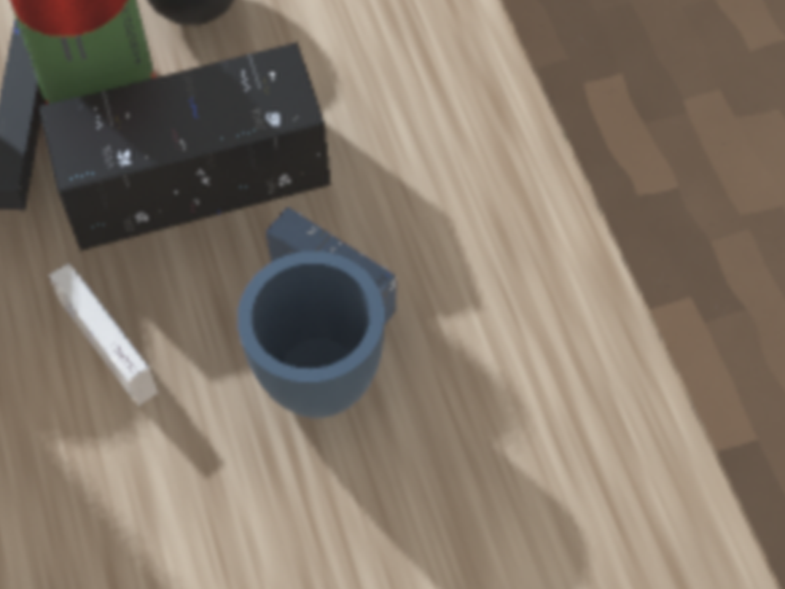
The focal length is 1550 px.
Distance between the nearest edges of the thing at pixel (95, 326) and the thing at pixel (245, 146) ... 1.7 centimetres
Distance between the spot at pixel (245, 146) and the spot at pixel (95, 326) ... 8.7 centimetres
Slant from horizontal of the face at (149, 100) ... 0 deg
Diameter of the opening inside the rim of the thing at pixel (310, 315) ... 4.1 centimetres
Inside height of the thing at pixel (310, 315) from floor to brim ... 4.5 centimetres
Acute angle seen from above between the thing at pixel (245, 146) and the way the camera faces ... 75 deg
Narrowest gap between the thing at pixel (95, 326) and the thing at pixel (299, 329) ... 3.7 centimetres
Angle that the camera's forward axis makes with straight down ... 28 deg
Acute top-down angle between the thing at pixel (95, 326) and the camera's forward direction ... 36 deg
